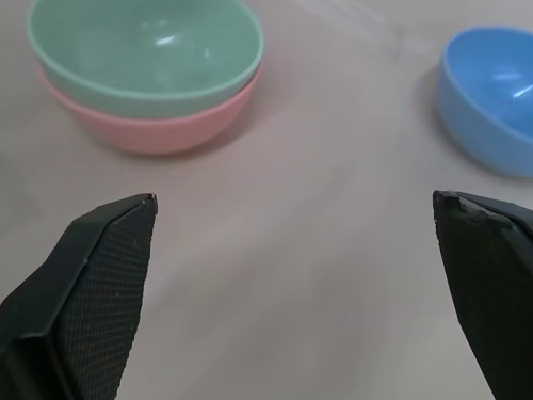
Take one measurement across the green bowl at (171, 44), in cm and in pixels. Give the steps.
Physical size: about 13.0 cm
Edges: (30, 38), (262, 49)
Apparent size = sqrt((262 - 30)^2 + (49 - 38)^2) = 232 px
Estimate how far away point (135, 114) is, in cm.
21.6
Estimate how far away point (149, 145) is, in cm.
23.6
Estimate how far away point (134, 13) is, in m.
0.291
